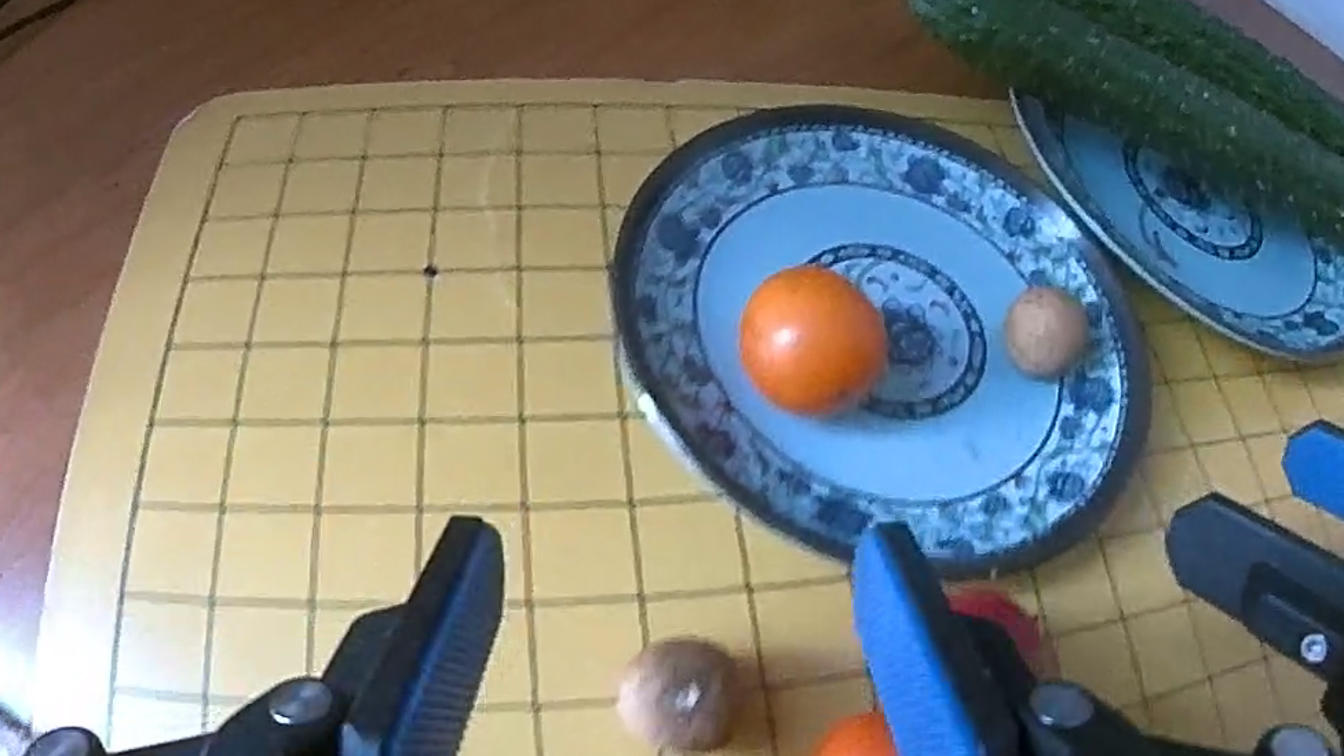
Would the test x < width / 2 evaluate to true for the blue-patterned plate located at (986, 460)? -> No.
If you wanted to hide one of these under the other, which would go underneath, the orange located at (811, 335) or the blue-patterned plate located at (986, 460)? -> The orange.
